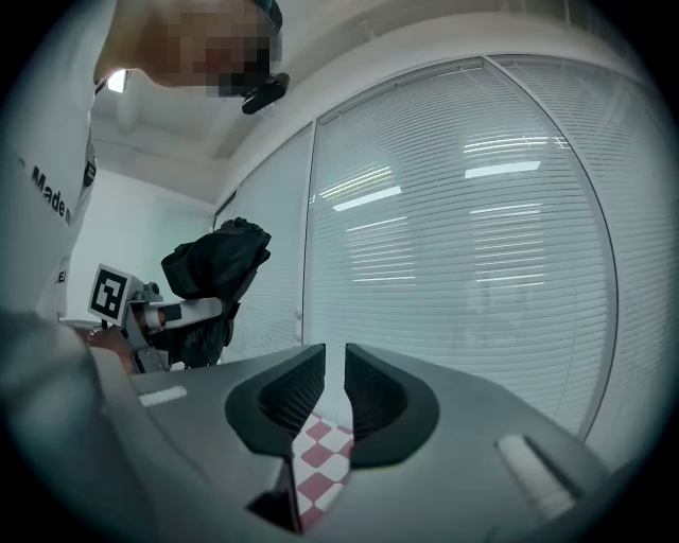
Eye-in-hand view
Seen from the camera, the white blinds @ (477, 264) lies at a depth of 366 mm.
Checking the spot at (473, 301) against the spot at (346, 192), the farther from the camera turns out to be the spot at (346, 192).
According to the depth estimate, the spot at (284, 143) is 1173 mm from the camera.
